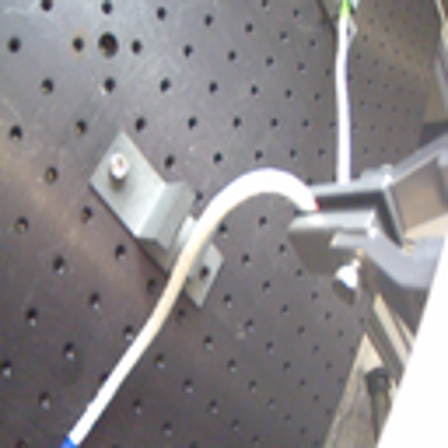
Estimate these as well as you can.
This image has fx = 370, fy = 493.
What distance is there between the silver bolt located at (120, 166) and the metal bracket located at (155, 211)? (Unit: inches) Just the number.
1.0
